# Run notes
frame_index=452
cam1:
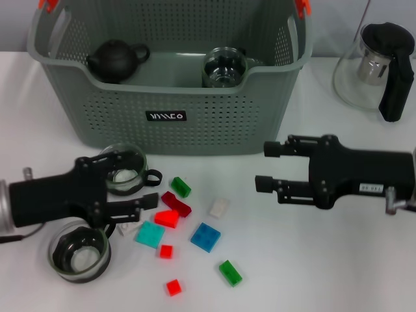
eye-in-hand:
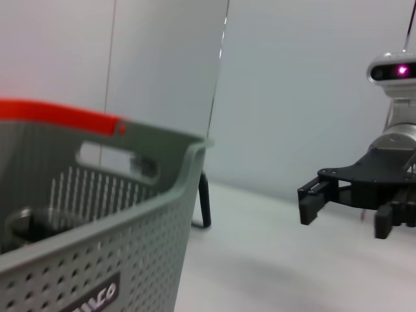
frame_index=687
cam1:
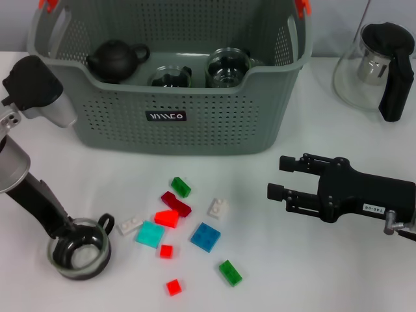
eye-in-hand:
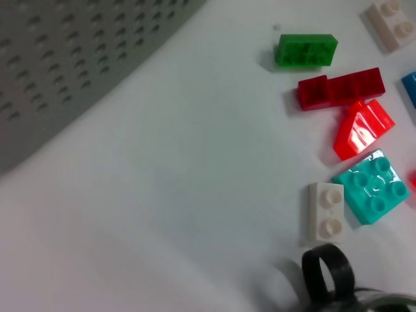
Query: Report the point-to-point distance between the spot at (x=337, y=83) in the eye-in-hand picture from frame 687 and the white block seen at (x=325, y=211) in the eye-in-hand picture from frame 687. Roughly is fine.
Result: about 7cm
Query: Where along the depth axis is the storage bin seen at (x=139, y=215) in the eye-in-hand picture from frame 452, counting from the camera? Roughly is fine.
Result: about 26cm
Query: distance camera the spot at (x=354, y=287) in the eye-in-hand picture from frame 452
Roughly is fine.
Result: about 54cm
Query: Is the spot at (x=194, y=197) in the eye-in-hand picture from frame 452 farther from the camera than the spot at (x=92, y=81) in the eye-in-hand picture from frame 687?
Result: yes
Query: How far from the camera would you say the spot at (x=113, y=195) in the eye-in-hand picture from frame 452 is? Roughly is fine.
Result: about 45cm
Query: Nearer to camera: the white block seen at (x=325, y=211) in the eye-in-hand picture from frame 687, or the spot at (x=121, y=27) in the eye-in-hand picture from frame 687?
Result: the spot at (x=121, y=27) in the eye-in-hand picture from frame 687
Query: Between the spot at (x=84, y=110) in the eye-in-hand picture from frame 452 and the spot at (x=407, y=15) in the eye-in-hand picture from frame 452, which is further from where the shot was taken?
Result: the spot at (x=407, y=15) in the eye-in-hand picture from frame 452
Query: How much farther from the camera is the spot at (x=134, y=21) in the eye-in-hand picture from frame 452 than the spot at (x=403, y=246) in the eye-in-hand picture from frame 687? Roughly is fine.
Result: 42cm
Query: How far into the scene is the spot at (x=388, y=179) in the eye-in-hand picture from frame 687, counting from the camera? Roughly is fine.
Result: about 22cm
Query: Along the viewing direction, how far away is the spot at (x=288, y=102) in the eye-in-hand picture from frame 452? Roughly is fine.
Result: about 90cm
